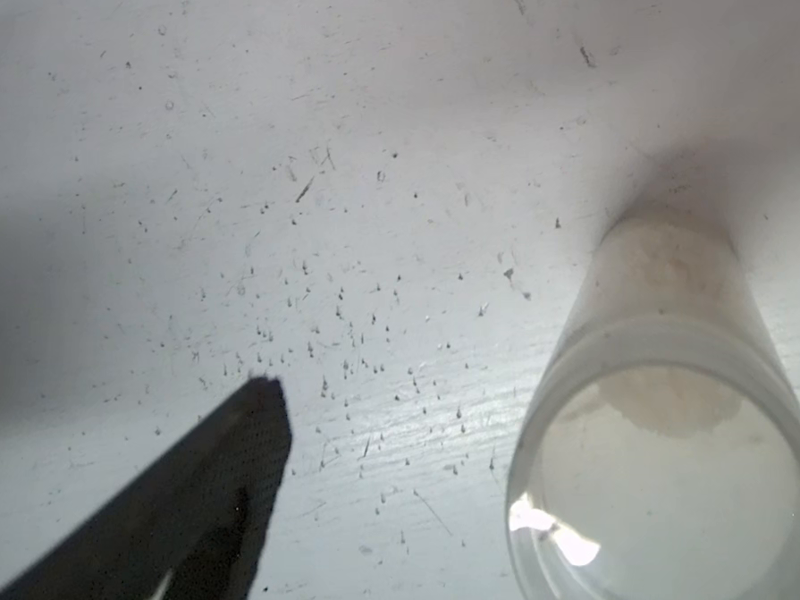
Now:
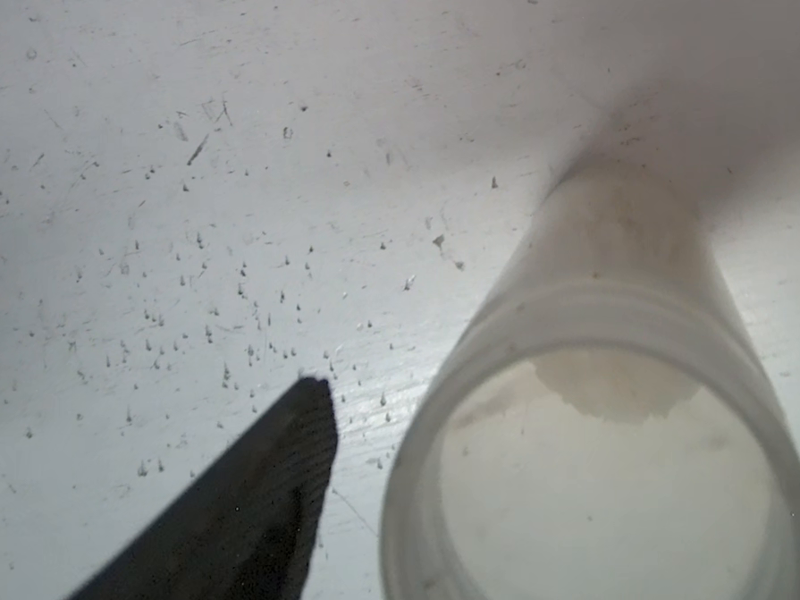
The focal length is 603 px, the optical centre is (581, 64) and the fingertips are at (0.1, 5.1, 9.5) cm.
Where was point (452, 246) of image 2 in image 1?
[521, 278]
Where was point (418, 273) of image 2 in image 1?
[491, 301]
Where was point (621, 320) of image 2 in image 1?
[679, 346]
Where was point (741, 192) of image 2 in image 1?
[776, 237]
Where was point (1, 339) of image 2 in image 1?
[137, 348]
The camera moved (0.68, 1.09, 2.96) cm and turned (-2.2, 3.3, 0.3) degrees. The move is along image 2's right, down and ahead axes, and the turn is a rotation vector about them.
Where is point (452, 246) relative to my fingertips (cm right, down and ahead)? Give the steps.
Same point in image 1: (521, 278)
Lens distortion: small
Corrected for the turn = (521, 278) rotated by (2.2, -3.3, -0.3) degrees = (488, 254)
Disparity in x = 488 - 452 = 36 px
Pixels from centre = 488 - 581 = -93 px
Depth = (focal length * move right - pixels from centre * move ahead) / disparity = (603 * 0.68 - (-93) * 2.96) / 36 = (410.04 - (-275.28)) / 36 = 685.32 / 36 = 19.0 cm
Right of the camera: about -4.1 cm
Down from the camera: about 5.4 cm
From the fingertips = (right, down, depth) - fingertips = (-4.1, 5.4, 19.0) - (0.1, 5.1, 9.5) = (-4.2, 0.3, 9.5) cm
Between the fingers? no
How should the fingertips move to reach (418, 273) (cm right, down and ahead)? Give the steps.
Same point in image 1: (491, 301)
Lens distortion: small
Corrected for the turn = (491, 301) rotated by (2.2, -3.3, -0.3) degrees = (458, 277)
Disparity in x = 458 - 418 = 40 px
Pixels from centre = 458 - 581 = -123 px
Depth = (focal length * move right - pixels from centre * move ahead) / disparity = (603 * 0.68 - (-123) * 2.96) / 40 = (410.04 - (-364.08)) / 40 = 774.12 / 40 = 19.4 cm
Right of the camera: about -5.2 cm
Down from the camera: about 6.3 cm
From the fingertips = (right, down, depth) - fingertips = (-5.2, 6.3, 19.4) - (0.1, 5.1, 9.5) = (-5.3, 1.2, 9.9) cm
Between the fingers? no
